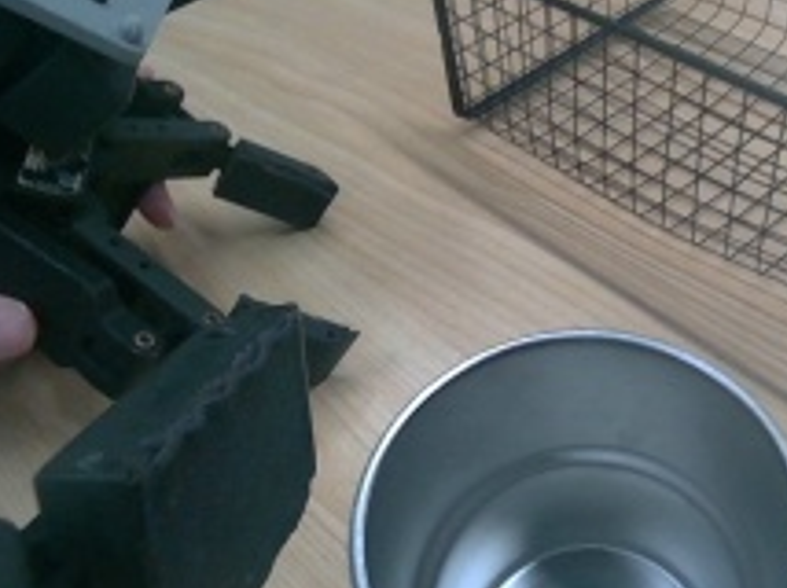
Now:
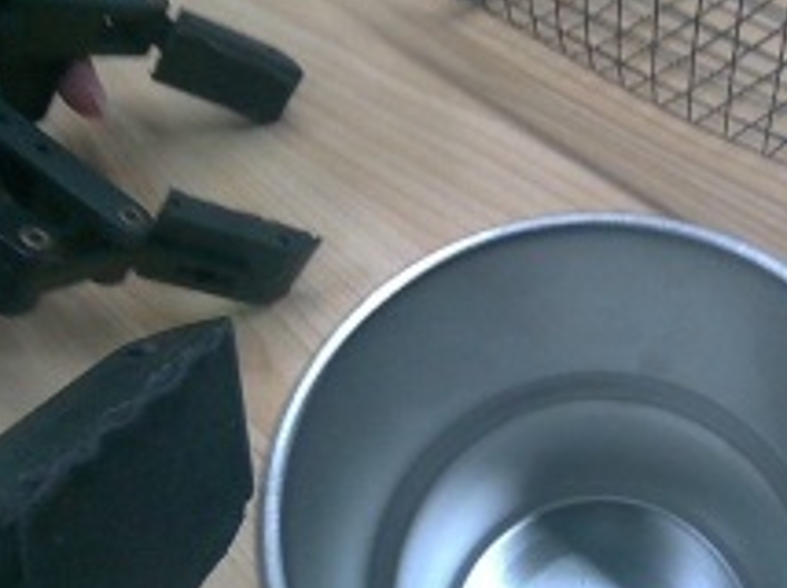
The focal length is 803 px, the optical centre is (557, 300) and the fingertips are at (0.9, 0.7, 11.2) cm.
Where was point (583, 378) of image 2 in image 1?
[575, 450]
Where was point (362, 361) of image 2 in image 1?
[412, 438]
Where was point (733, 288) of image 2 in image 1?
[682, 383]
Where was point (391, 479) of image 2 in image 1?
[431, 524]
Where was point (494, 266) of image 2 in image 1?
[509, 368]
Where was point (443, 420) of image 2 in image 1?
[470, 480]
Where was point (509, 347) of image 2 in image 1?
[520, 426]
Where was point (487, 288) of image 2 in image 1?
[504, 384]
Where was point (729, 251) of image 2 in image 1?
[677, 358]
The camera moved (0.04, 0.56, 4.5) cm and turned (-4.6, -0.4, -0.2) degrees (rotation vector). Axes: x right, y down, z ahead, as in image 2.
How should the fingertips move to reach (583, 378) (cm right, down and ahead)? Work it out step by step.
In image 1: (575, 450)
Lens distortion: small
With the camera's turn undone = (575, 450) rotated by (4.6, 0.4, 0.2) degrees = (580, 384)
Shift in y = 384 − 378 = 6 px, too small to triangulate
Estimated depth ≈ 14.3 cm
Right of the camera = (x − centre x) × depth ÷ focal length = (583 − 557) × 14.3 ÷ 803 = 0.5 cm
Down from the camera = (y − centre y) × depth ÷ focal length = (378 − 300) × 14.3 ÷ 803 = 1.4 cm
From the fingertips = (right, down, depth) − fingertips = (0.5, 1.4, 14.3) − (0.9, 0.7, 11.2) = (-0.4, 0.7, 3.1) cm
Between the fingers? no
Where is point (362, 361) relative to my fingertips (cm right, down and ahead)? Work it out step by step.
In image 1: (412, 438)
Lens distortion: small
With the camera's turn undone = (412, 438) rotated by (4.6, 0.4, 0.2) degrees = (419, 372)
Shift in x = 419 − 362 = 57 px
Pixels from centre = 419 − 557 = -138 px
Depth = (focal length × move right − pixels from centre × move ahead) ÷ shift = (803 × 0.04 − (-138) × 4.5) ÷ 57 = (32.12 − (-621)) ÷ 57 = 653.12 ÷ 57 = 11.5 cm
Right of the camera = (x − centre x) × depth ÷ focal length = (362 − 557) × 11.5 ÷ 803 = -2.8 cm
Down from the camera = (y − centre y) × depth ÷ focal length = (361 − 300) × 11.5 ÷ 803 = 0.9 cm
From the fingertips = (right, down, depth) − fingertips = (-2.8, 0.9, 11.5) − (0.9, 0.7, 11.2) = (-3.7, 0.2, 0.3) cm
Between the fingers? maybe
